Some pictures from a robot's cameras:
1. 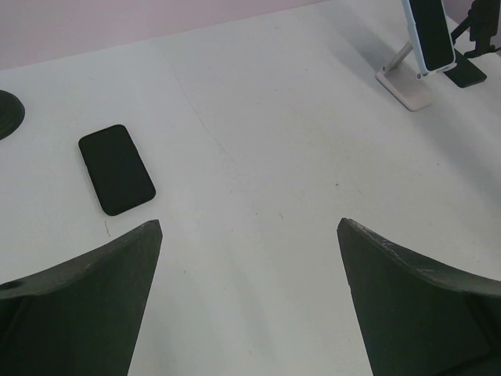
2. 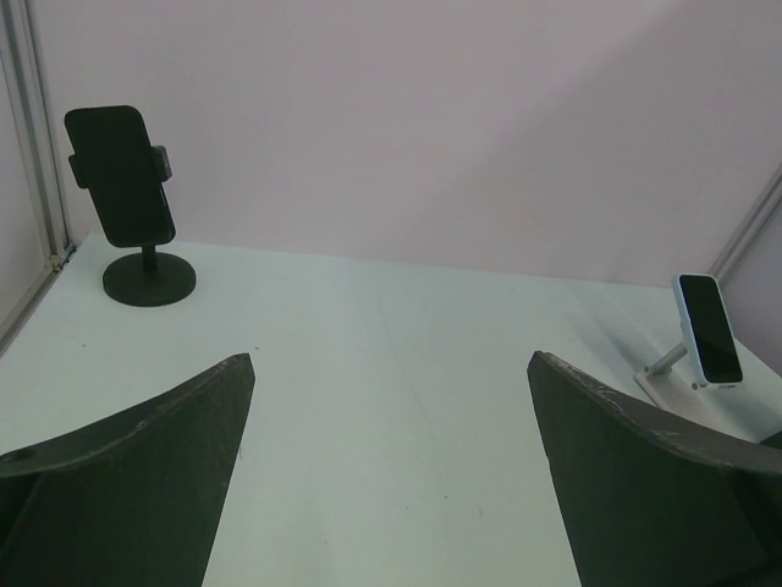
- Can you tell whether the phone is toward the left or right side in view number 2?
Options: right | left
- right
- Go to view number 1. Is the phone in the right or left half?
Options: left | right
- left
